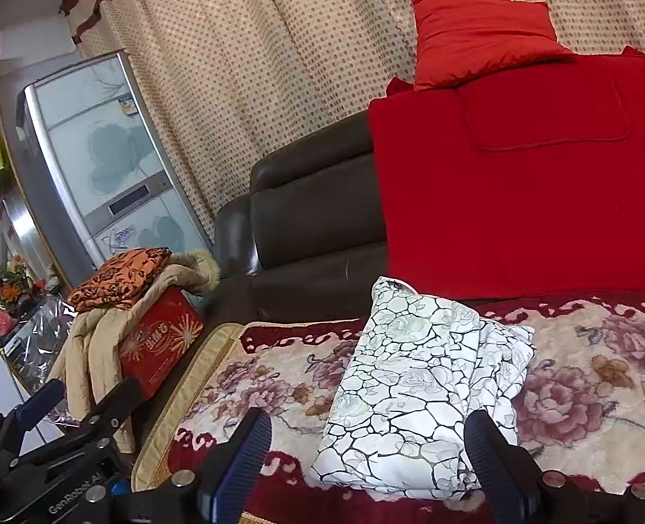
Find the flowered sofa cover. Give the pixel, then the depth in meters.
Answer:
(640, 374), 0.248 meters

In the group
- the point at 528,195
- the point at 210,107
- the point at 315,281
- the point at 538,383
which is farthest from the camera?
the point at 210,107

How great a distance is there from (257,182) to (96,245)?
0.627 metres

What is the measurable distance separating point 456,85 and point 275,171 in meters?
0.569

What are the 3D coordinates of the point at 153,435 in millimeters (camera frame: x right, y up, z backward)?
(-416, -381, -621)

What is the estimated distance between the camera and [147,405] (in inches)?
27.57

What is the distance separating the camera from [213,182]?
1281mm

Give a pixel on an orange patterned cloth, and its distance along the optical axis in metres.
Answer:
[117, 278], 0.708 metres

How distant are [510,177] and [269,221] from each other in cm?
67.8

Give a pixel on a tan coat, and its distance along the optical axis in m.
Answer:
[96, 353], 0.612 m

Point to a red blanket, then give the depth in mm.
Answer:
(550,177), 525 mm

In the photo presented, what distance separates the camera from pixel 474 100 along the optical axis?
2.066 feet

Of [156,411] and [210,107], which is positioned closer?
[156,411]

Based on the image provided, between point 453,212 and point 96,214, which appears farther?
point 96,214

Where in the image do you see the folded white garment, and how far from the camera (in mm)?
(419, 390), 341 mm

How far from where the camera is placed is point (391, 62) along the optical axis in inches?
32.86

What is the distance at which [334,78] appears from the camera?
0.916 m

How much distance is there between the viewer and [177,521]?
0.056 meters

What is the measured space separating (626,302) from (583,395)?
245 millimetres

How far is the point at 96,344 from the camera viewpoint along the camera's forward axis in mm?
624

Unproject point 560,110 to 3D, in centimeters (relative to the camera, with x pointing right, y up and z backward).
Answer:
(47.3, 35.1, -50.3)

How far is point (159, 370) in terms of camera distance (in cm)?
74.5

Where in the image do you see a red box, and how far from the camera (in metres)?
(160, 342), 0.762 metres
